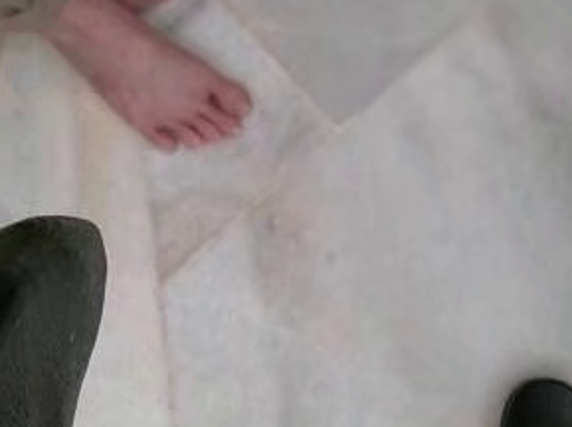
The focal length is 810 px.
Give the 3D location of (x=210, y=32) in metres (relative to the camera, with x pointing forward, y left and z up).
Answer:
(0.764, 0.072, 0.174)

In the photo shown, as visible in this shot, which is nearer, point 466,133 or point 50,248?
point 50,248

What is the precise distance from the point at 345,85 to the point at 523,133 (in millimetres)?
166

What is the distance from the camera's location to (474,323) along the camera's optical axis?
0.682 meters

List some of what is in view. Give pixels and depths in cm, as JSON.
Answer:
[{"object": "pale marble tile floor", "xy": [454, 169], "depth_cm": 70.8}]

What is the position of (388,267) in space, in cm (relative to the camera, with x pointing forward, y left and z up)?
(70.0, -9.1, -4.7)

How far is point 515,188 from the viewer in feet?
2.288

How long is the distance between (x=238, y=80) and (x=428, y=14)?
18.8 cm

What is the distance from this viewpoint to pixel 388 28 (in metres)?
0.740

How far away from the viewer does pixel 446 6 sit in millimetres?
736

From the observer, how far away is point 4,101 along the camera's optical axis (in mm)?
791

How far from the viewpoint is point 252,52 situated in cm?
75.4

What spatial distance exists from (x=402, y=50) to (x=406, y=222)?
6.36 inches

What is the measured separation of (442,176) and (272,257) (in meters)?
0.168

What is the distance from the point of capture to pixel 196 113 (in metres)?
0.733

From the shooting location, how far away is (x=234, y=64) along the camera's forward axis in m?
0.755

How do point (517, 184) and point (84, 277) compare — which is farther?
point (517, 184)
